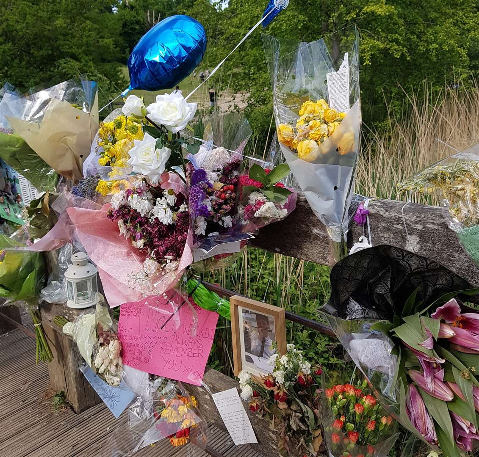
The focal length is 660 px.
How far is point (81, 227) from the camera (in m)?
2.006
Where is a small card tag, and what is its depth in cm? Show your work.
Pixel: (339, 87)
Endpoints: (337, 110), (344, 52)
Apparent span = √((344 - 337)² + (110 - 52)²) = 58 px
Actual span ≈ 14.7 cm
Distance = focal length × actual span / apparent span = 660 × 14.7 / 58 = 167.3 cm
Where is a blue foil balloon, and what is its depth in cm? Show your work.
Pixel: (167, 53)
Endpoints: (123, 94), (200, 24)
Apparent span = √((200 - 123)² + (94 - 24)²) = 104 px
Actual span ≈ 31.5 cm
Distance = focal length × actual span / apparent span = 660 × 31.5 / 104 = 199.9 cm
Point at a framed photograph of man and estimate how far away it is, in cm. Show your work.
Pixel: (256, 334)
Endpoints: (254, 300), (258, 376)
Apparent span = √((258 - 254)² + (376 - 300)²) = 76 px
Actual span ≈ 24.8 cm
Distance = focal length × actual span / apparent span = 660 × 24.8 / 76 = 215.4 cm
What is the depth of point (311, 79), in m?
1.711
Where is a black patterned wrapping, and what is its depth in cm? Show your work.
Pixel: (386, 283)
Endpoints: (332, 290), (465, 280)
Apparent span = √((465 - 332)² + (290 - 280)²) = 133 px
Actual span ≈ 32.8 cm
Distance = focal length × actual span / apparent span = 660 × 32.8 / 133 = 162.8 cm
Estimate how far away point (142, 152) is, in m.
1.744
